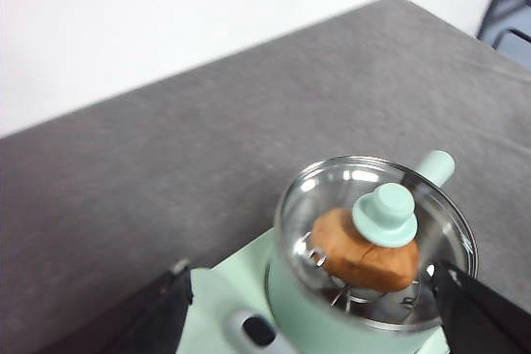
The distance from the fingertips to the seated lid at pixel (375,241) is 19.6 cm.
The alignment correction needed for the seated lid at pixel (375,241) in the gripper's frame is 4.4 cm to the right and 8.6 cm down.
